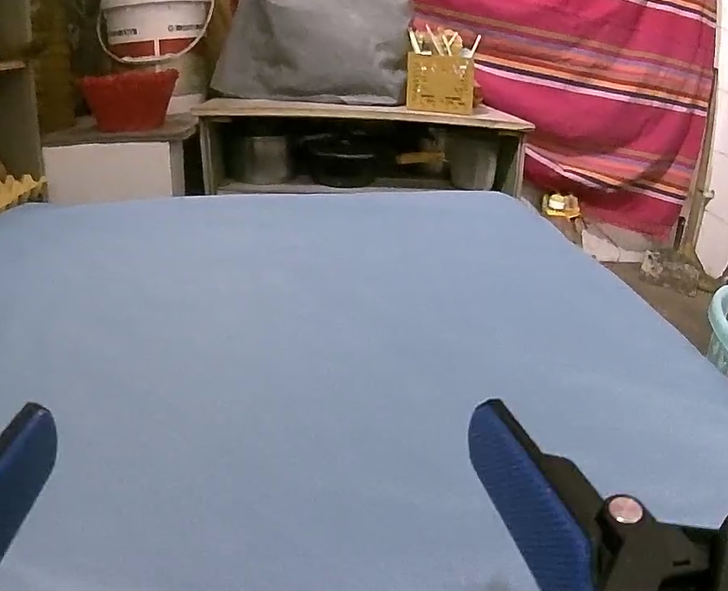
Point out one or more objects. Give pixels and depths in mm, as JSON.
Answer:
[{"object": "bench", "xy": [259, 341], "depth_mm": 348}]

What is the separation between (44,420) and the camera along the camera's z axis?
0.09 m

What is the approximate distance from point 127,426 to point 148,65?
110.0cm

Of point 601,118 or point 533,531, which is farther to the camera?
point 601,118

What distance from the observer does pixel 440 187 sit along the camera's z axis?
3.960ft

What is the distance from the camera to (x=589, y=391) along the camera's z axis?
1.038 ft

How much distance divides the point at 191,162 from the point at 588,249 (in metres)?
1.40

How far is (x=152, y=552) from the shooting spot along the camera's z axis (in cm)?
18.8

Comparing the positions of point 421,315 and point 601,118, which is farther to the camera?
point 601,118

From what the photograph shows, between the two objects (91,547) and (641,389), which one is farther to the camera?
(641,389)

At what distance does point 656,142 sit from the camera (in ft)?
4.96

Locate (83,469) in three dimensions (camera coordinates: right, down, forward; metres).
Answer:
(-0.142, 0.095, 0.222)

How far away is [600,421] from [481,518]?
0.382ft

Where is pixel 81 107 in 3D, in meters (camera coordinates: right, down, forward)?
(-0.719, -0.491, 1.087)

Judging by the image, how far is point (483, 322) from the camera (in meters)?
0.39

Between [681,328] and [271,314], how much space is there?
4.971ft

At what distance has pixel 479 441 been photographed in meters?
0.11

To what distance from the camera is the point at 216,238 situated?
491mm
